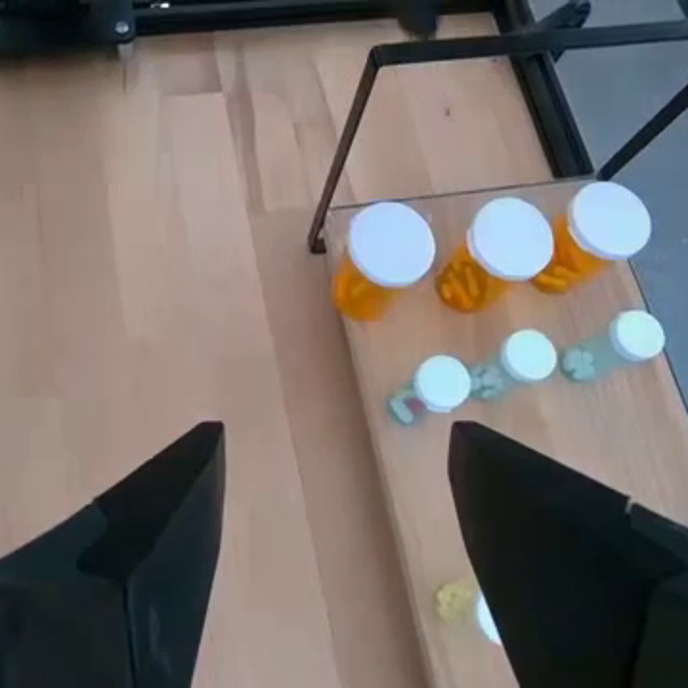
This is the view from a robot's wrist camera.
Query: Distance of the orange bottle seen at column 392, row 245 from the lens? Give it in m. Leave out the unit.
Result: 0.319
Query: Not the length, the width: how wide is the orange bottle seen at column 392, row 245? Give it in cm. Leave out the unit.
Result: 4.0
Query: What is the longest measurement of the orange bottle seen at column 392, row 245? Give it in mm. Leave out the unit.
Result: 69
